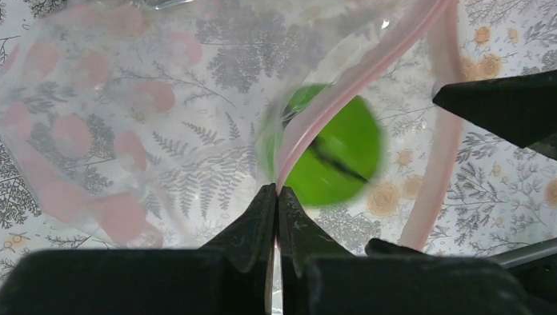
From the spot at pixel (528, 4), how far is the spot at pixel (372, 16)? I need it in cm.
Around 21 centimetres.

distance camera the spot at pixel (158, 16)
I need it in cm.
32 centimetres from the camera.

What distance is the spot at pixel (524, 56) from the camera at? I need it in cm.
Depth: 42 centimetres.

Roughly how much farther back than the spot at pixel (28, 46) is the spot at pixel (421, 56)? I need it in cm.
Roughly 9 centimetres.

Distance of the spot at pixel (372, 16) from the lens? I need it in cm.
It's roughly 37 centimetres from the lens.

From the camera, how far is the spot at pixel (85, 164)? I need it in cm.
I'd estimate 32 centimetres.

